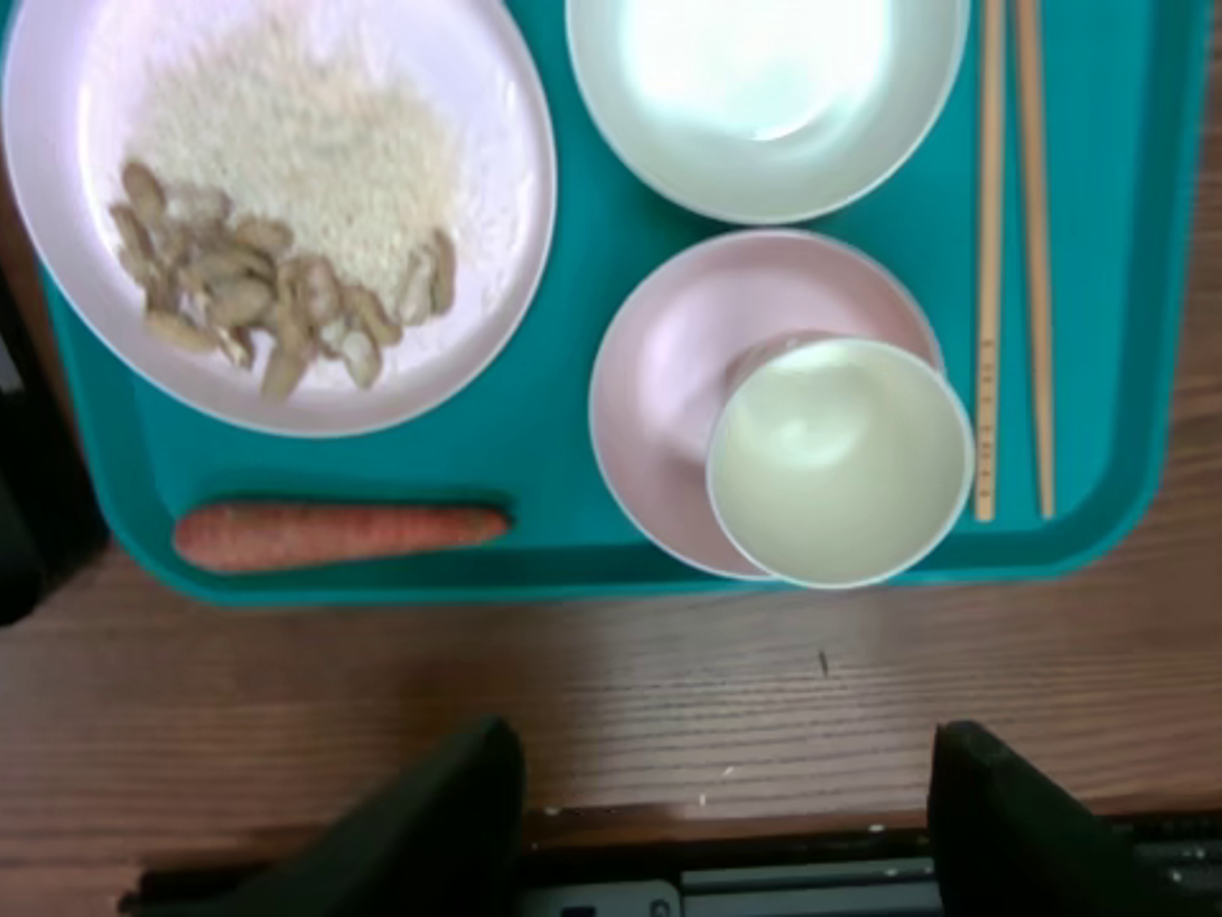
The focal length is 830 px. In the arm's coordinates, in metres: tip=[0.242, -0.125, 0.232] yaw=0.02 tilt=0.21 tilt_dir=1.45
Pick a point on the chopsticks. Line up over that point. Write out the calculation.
Chopsticks: pixel (989, 255)
Going straight down, the gripper lands at: (708, 414)
Offset right in the picture ≈ 0.104 m
Offset up in the picture ≈ 0.056 m
Picture right, in the arm's axes = (cos(yaw), sin(yaw)) = (cos(0.02), sin(0.02)) = (1.000, 0.020)
Picture up, in the arm's axes = (-sin(yaw), cos(yaw)) = (-0.020, 1.000)
Move = offset right × picture right + offset up × picture up = 0.104 × (1.000, 0.020) + 0.056 × (-0.020, 1.000) = (0.103, 0.058) m
Goal = tip + move = (0.242, -0.125) + (0.103, 0.058) = (0.345, -0.067) m
Distance to move = √(0.103² + 0.058²) = 0.118 m
Lined up already (within 0.02 m)? 0.118 ≥ 0.02, so no
